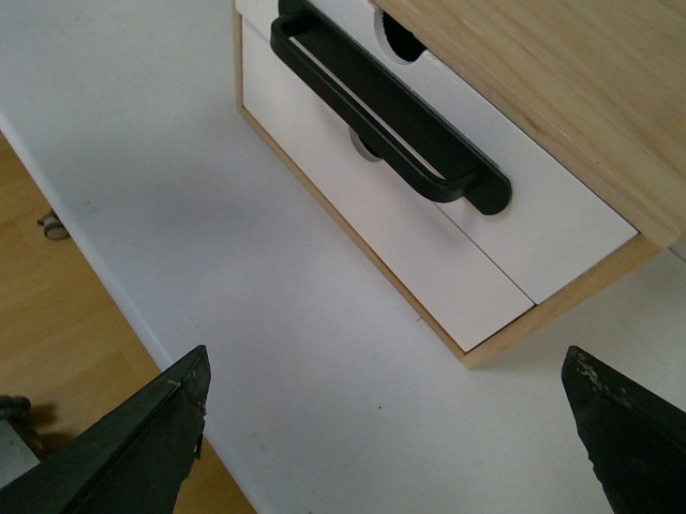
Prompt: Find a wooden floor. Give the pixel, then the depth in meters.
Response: (53, 321), 1.029m

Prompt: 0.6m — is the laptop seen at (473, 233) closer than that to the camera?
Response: I can't tell, because I don't see any laptop.

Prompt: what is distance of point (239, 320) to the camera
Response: The distance between the camera and point (239, 320) comes out to 0.345m.

